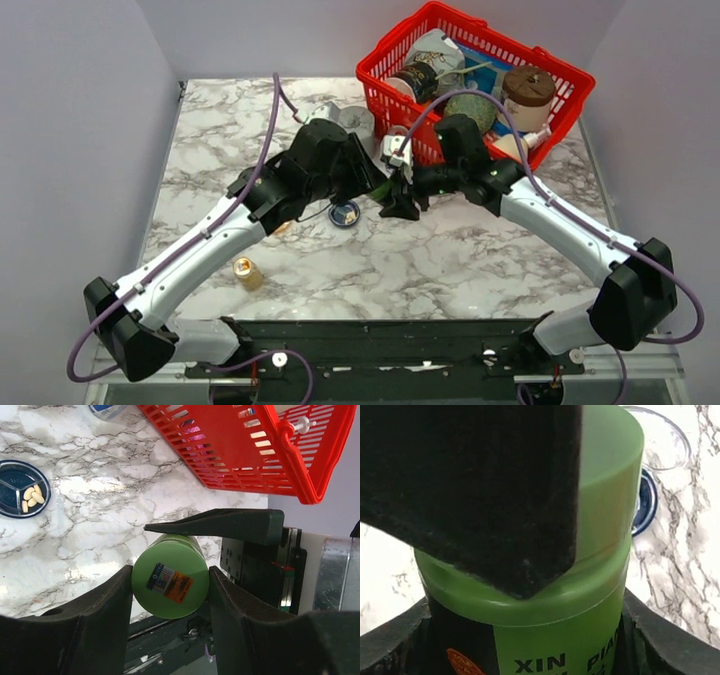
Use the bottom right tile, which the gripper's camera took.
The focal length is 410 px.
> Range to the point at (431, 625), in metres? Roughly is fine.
0.10
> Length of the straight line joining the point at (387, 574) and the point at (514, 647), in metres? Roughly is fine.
0.29
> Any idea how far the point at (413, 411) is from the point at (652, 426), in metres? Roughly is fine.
0.36
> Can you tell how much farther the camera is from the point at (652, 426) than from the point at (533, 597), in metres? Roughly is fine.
0.29
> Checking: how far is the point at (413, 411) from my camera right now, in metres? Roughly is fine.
0.04
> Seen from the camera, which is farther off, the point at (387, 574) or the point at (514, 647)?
point at (387, 574)
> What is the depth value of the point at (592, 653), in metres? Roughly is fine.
0.09
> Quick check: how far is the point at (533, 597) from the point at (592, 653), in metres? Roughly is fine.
0.03
